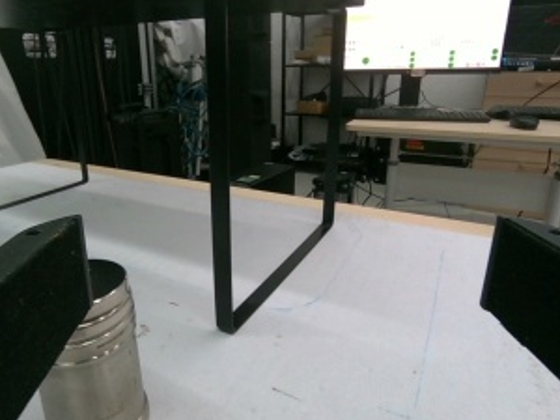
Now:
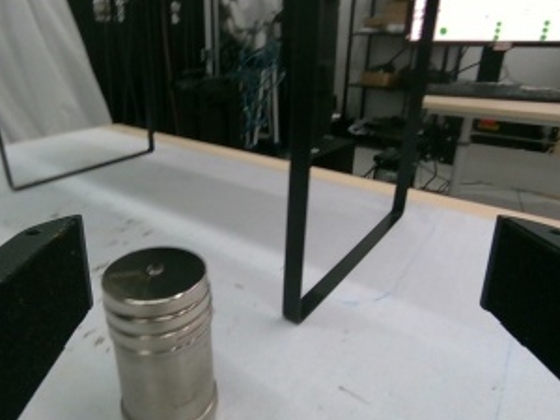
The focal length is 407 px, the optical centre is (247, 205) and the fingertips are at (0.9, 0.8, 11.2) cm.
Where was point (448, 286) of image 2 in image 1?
[374, 286]
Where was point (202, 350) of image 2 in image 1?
[127, 357]
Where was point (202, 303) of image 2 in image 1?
[123, 309]
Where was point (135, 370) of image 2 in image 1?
[56, 385]
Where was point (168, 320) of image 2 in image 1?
[88, 326]
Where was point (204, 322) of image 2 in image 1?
[127, 328]
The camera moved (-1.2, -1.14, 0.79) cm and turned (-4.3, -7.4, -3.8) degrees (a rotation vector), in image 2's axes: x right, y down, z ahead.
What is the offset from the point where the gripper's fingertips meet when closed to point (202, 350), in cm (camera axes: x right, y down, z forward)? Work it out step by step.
Same point in image 1: (127, 357)
Lens distortion: small
With the camera's turn undone = (127, 357) rotated by (4.3, 7.4, 3.8) degrees = (176, 313)
Parallax in y = 313 - 350 = -37 px
Pixels from centre = 313 - 205 = 108 px
Depth = (focal length * move down - pixels from centre * move ahead) / parallax = (407 * (-1.14) - 108 * 0.79) / (-37) = (-463.98 - 85.32) / (-37) = -549.3 / (-37) = 14.8 cm
Right of the camera = (x - centre x) * depth / focal length = (202 - 247) * 14.8 / 407 = -1.6 cm
Down from the camera = (y - centre y) * depth / focal length = (350 - 205) * 14.8 / 407 = 5.3 cm
From the fingertips = (right, down, depth) - fingertips = (-1.6, 5.3, 14.8) - (0.9, 0.8, 11.2) = (-2.5, 4.5, 3.6) cm
If I closed now, would that point be between the fingertips? no
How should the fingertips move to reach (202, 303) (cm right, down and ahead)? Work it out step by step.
Same point in image 1: (123, 309)
Lens distortion: small
With the camera's turn undone = (123, 309) rotated by (4.3, 7.4, 3.8) degrees = (175, 268)
Parallax in y = 268 - 303 = -35 px
Pixels from centre = 268 - 205 = 63 px
Depth = (focal length * move down - pixels from centre * move ahead) / parallax = (407 * (-1.14) - 63 * 0.79) / (-35) = (-463.98 - 49.77) / (-35) = -513.75 / (-35) = 14.7 cm
Right of the camera = (x - centre x) * depth / focal length = (202 - 247) * 14.7 / 407 = -1.6 cm
Down from the camera = (y - centre y) * depth / focal length = (303 - 205) * 14.7 / 407 = 3.5 cm
From the fingertips = (right, down, depth) - fingertips = (-1.6, 3.5, 14.7) - (0.9, 0.8, 11.2) = (-2.5, 2.7, 3.5) cm
If I closed now, would that point be between the fingertips? no
